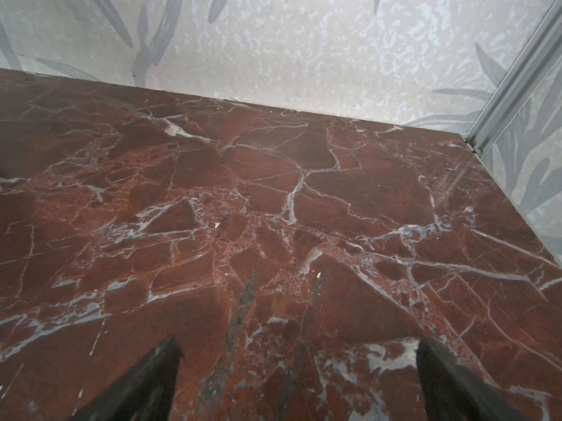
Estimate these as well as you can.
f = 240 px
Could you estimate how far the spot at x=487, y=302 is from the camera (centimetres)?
about 19.0 centimetres

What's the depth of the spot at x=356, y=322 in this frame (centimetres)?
about 17.4 centimetres

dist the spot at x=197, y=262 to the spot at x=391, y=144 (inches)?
about 12.0 inches

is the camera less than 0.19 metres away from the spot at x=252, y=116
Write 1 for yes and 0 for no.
0

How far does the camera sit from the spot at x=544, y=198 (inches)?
about 12.2 inches

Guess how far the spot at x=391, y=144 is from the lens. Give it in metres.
about 0.343 metres

